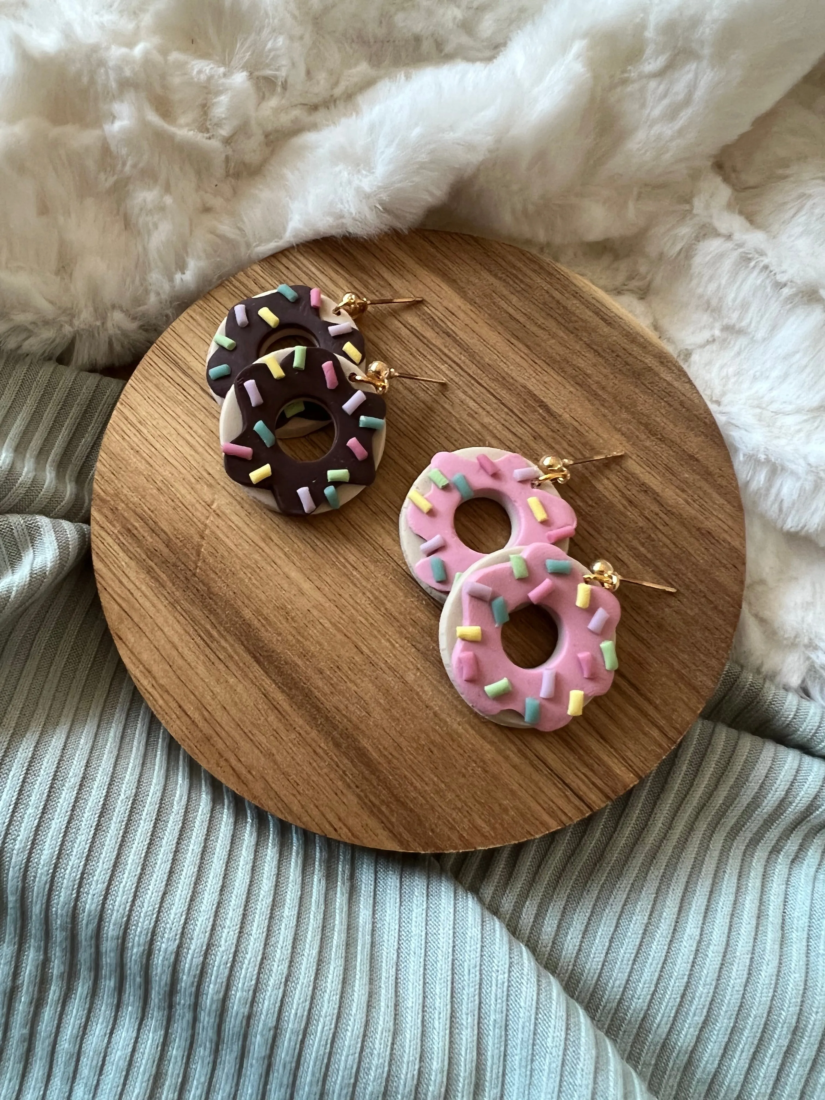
width of the polymer clay donut charm seen at 490,657	1.2 inches
sensor-to-cream colored donut base seen at 456,622 distance	7.0 inches
the polymer clay donut charm seen at 490,657 camera distance	6.9 inches
width of the cream colored donut base seen at 456,622	1.0 inches
